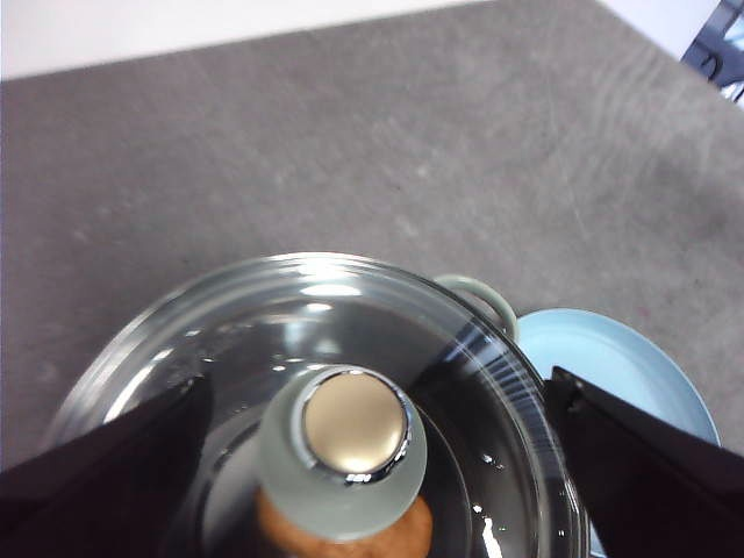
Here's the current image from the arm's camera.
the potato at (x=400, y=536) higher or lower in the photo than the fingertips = lower
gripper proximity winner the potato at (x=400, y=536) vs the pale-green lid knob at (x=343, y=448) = the pale-green lid knob
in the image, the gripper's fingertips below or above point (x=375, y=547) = above
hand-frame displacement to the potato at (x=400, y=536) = right 10 mm, down 139 mm and forward 86 mm
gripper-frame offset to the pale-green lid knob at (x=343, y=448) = left 14 mm, down 55 mm and forward 46 mm
